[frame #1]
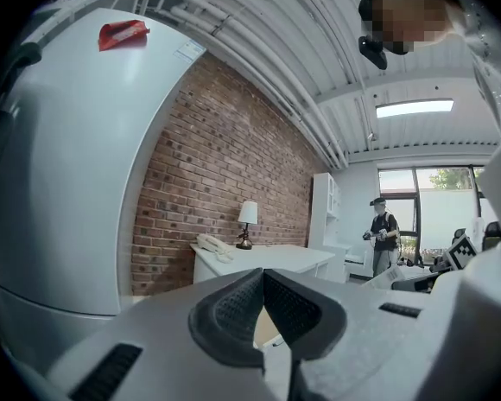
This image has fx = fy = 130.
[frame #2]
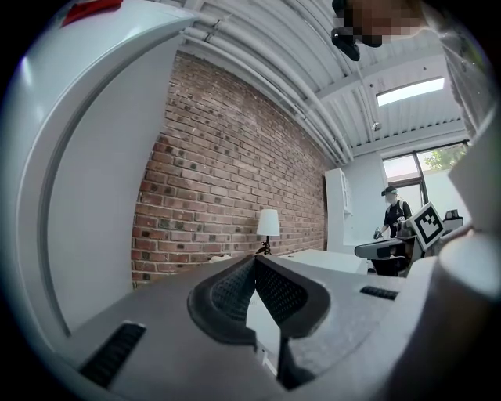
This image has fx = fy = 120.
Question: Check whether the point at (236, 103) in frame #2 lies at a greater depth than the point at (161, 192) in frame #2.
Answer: Yep

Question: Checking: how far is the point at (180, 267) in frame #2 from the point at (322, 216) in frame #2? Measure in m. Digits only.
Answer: 1.81

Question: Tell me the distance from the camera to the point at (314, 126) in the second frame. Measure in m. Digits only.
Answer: 1.56

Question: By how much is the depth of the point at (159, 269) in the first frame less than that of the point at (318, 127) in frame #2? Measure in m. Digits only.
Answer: 0.89

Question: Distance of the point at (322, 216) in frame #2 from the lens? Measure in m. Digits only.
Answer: 1.62

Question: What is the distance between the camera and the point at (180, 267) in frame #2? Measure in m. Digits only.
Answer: 0.53

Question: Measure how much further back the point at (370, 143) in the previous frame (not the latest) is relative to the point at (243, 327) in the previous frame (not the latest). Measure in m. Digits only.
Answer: 1.94

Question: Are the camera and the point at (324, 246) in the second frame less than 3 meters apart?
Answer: Yep

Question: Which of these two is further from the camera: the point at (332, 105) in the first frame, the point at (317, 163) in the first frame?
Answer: point at (317, 163) in the first frame

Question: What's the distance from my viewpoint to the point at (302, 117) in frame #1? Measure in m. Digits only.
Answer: 1.63

